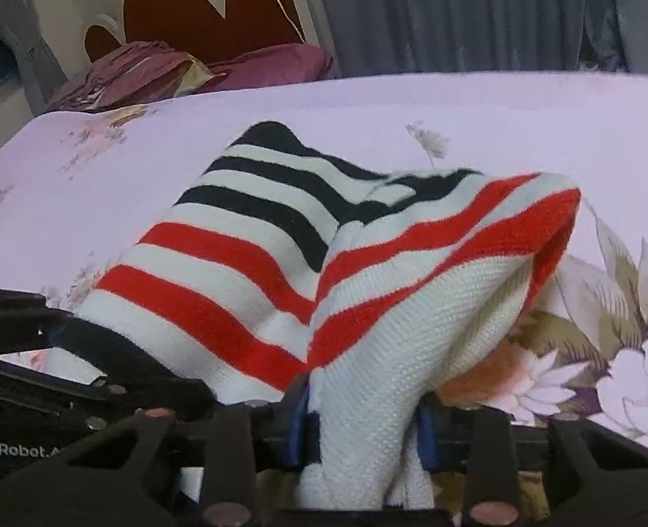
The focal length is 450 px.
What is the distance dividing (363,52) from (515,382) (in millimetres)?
1449

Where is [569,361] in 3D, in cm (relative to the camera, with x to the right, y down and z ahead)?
(11.3, 4.5, 18.3)

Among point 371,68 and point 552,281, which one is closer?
point 552,281

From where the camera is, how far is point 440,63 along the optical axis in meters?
1.322

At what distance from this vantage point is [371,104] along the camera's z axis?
0.421m

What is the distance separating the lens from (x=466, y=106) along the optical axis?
1.195 feet

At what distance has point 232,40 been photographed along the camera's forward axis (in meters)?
1.586

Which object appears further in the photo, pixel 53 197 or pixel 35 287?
pixel 53 197

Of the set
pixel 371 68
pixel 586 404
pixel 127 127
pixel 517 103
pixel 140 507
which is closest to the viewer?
pixel 140 507

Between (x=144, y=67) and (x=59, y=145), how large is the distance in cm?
89.0

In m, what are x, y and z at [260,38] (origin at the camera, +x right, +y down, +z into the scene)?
(-0.250, -0.845, 1.534)

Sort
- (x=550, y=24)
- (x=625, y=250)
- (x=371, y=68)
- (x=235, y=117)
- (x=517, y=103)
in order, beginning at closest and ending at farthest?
(x=625, y=250) < (x=517, y=103) < (x=235, y=117) < (x=550, y=24) < (x=371, y=68)

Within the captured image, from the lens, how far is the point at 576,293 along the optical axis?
0.676 ft

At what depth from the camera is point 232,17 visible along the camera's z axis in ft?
4.996

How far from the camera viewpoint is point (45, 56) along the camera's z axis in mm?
1740

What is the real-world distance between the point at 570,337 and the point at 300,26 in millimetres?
1558

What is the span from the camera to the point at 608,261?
0.212 meters

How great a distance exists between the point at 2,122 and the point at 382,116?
2119mm

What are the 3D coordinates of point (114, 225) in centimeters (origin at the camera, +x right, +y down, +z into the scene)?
(-19.9, -3.7, 39.5)

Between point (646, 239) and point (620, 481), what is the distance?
8.40 inches

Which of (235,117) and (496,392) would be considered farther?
(235,117)

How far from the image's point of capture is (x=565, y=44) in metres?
1.095

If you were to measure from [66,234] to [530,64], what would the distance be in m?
1.321
